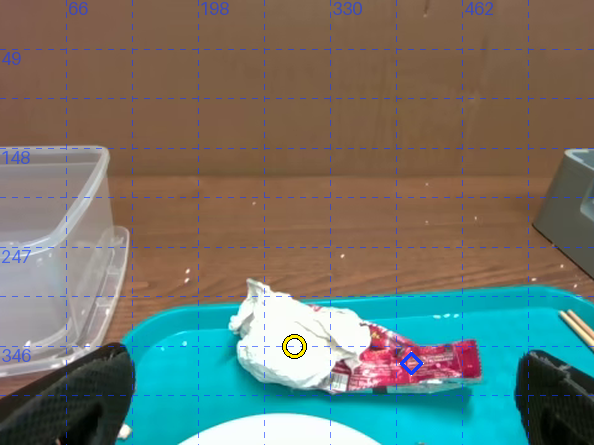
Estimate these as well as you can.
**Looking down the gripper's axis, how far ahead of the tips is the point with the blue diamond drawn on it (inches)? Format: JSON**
{"estimate_in": 5.4}

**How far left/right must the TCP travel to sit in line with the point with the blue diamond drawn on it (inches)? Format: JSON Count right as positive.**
{"right_in": 2.3}

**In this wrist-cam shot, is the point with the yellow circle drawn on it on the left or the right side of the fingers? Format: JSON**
{"estimate": "left"}

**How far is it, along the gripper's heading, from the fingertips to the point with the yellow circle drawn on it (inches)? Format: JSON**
{"estimate_in": 5.3}

